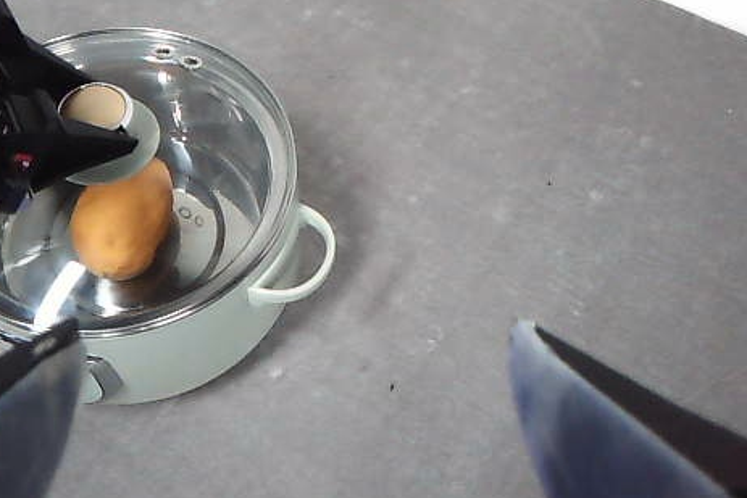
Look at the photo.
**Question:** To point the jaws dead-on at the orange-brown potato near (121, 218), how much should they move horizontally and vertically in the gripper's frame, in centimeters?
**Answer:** 11.8 cm to the left, 11.9 cm down.

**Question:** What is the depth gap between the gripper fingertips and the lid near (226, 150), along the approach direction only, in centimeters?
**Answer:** 41.9 cm.

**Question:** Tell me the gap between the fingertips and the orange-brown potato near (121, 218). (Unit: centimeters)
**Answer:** 37.7 cm.

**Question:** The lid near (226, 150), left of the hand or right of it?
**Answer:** Left.

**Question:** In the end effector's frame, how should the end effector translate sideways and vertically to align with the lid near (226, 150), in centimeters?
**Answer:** 5.4 cm to the left, 9.7 cm down.

